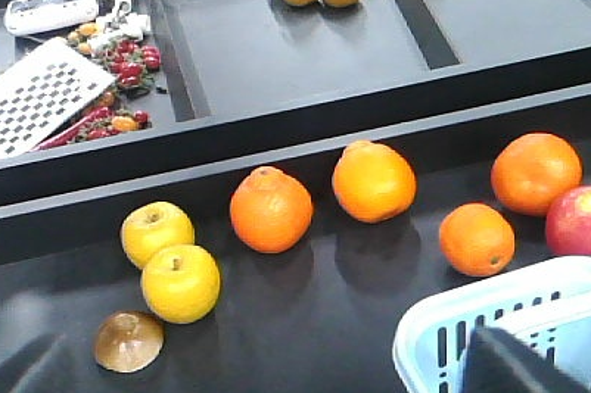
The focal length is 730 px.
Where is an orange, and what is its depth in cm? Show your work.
Location: (538, 168)
Opposite edges: (504, 204), (566, 142)
Size in the image = √((566 − 504)² + (204 − 142)²) = 88 px
Real size ≈ 9.2 cm
Distance from the camera = focal length × real size / size in the image = 730 × 9.2 / 88 = 76.3 cm
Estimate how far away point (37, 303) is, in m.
0.811
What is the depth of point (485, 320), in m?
0.574
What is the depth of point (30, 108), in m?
1.095
